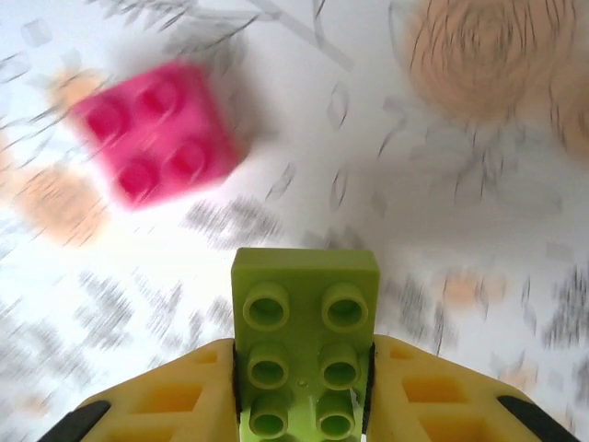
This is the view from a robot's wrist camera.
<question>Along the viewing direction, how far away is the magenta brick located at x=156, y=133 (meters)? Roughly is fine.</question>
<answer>0.09 meters</answer>
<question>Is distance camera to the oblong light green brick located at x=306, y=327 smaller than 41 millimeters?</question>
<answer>No</answer>
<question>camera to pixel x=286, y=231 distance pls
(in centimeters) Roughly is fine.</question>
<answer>12 centimeters</answer>
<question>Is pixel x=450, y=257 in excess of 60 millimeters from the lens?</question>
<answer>Yes</answer>
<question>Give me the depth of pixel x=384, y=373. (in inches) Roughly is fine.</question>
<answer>3 inches</answer>
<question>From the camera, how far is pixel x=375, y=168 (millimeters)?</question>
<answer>111 millimeters</answer>
